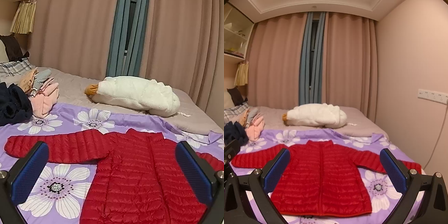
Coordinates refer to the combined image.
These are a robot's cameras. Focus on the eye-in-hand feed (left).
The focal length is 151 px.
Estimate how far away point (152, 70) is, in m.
1.501
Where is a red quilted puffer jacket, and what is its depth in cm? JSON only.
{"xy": [138, 179], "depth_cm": 42.5}
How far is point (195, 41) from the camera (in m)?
1.371
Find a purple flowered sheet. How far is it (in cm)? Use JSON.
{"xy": [64, 118], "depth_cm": 81.0}
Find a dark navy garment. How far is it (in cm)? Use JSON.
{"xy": [8, 103], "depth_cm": 61.8}
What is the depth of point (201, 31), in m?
1.351
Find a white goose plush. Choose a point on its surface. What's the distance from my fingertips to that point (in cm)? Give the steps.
Where the fingertips would meet: at (113, 139), depth ≈ 13.1 cm
White goose plush: at (135, 96), depth ≈ 86.9 cm
Ahead = object depth − fingertip depth = 86.9 − 13.1 = 73.8 cm
Right of the fingertips ≈ 12.6 cm
Down from the fingertips ≈ -5.5 cm
Straight-line distance = √(ahead² + right² + down²) = √(73.8² + 12.6² + (-5.5)²) = 75.1 cm
